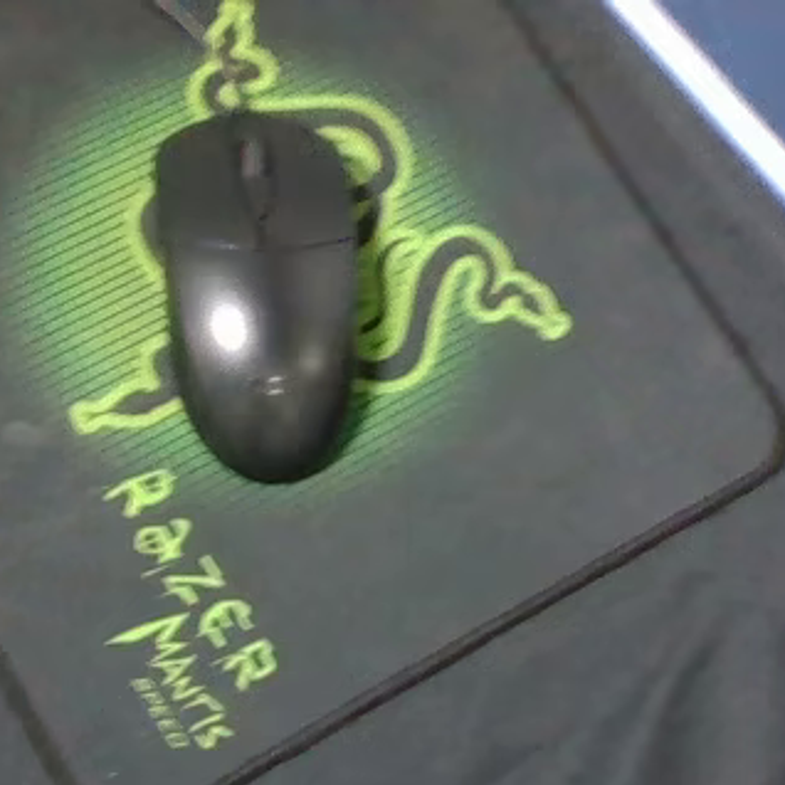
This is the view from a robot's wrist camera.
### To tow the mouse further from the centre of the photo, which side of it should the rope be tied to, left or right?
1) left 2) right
1)

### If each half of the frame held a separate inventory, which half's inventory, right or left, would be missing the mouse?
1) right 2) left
1)

